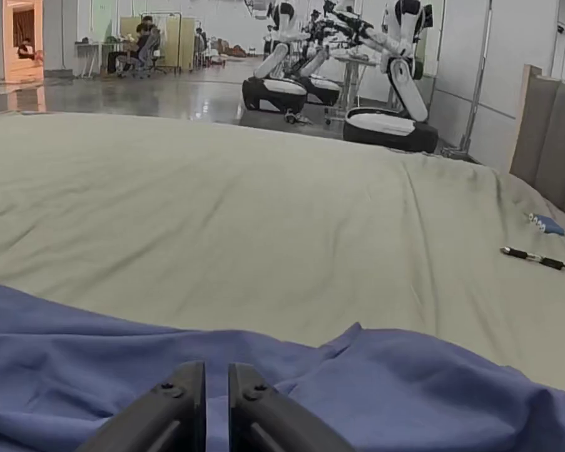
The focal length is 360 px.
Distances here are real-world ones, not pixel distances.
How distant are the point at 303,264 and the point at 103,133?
0.707 meters

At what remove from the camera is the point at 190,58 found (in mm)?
6865

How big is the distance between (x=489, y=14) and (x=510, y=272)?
3.366m

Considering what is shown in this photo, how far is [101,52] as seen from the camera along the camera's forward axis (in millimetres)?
6071

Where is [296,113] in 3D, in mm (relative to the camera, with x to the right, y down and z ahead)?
(186, -1248, 3875)

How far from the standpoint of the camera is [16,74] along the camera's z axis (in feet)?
18.798

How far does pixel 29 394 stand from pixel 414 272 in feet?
1.421

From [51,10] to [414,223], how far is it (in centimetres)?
792.7

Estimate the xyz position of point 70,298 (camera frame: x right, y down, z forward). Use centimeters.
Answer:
(-20.0, 7.2, 29.4)

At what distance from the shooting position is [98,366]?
0.703 feet

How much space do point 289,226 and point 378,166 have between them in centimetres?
45.1

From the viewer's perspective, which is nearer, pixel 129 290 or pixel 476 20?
pixel 129 290

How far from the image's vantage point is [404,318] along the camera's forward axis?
361 millimetres

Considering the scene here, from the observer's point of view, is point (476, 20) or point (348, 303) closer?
point (348, 303)

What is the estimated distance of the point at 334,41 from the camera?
4359mm

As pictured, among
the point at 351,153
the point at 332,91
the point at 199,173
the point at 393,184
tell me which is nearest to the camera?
the point at 199,173

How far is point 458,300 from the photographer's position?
1.318 feet

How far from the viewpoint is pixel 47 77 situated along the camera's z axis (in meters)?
5.880

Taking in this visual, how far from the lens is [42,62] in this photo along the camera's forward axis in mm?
5740

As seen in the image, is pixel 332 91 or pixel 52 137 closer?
pixel 52 137

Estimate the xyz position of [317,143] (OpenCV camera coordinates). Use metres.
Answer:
(0.104, -0.232, 1.001)

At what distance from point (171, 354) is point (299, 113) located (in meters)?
3.957

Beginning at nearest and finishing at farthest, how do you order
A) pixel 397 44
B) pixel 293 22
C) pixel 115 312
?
1. pixel 115 312
2. pixel 397 44
3. pixel 293 22
